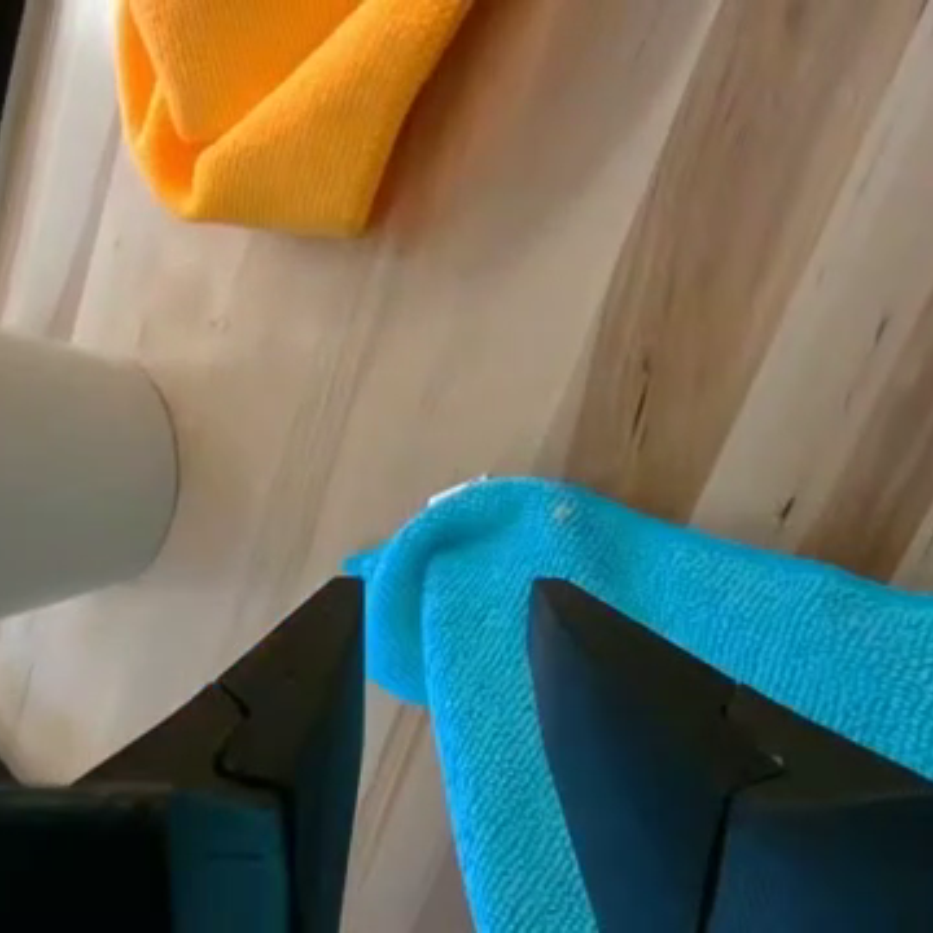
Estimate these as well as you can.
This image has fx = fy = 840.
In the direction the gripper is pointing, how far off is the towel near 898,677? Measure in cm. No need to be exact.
3

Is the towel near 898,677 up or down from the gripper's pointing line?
down

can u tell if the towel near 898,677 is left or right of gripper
right

